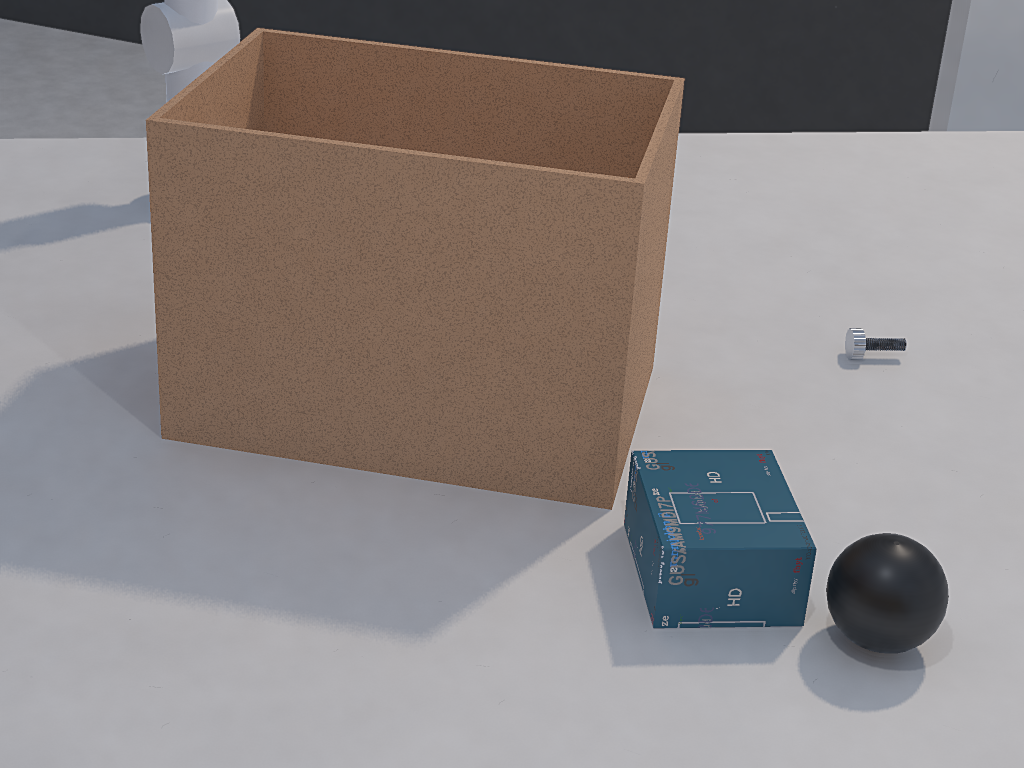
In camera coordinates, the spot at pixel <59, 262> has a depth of 52.8 in.
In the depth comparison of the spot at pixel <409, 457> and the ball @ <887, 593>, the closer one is the ball @ <887, 593>.
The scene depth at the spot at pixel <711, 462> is 40.0 in.
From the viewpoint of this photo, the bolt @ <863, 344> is 49.3 in away.
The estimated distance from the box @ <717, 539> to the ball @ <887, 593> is 3.8 in.
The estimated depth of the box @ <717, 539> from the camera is 37.1 in.
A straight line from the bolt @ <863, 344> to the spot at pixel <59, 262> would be 24.8 in long.
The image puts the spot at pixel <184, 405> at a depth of 43.1 in.
